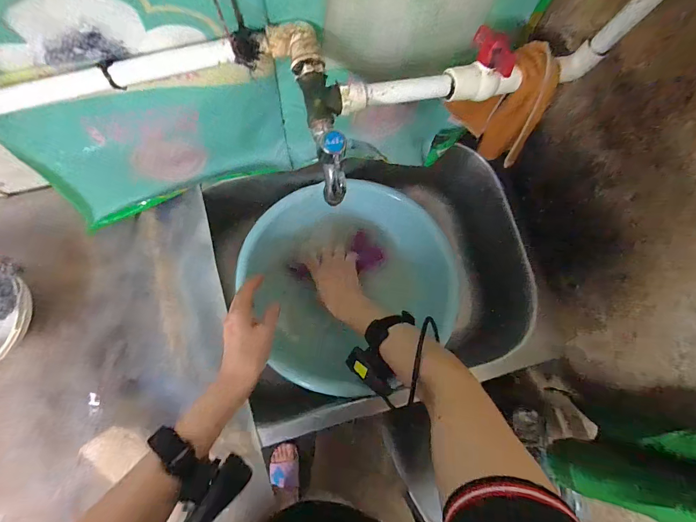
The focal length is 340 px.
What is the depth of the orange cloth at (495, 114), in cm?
41.3
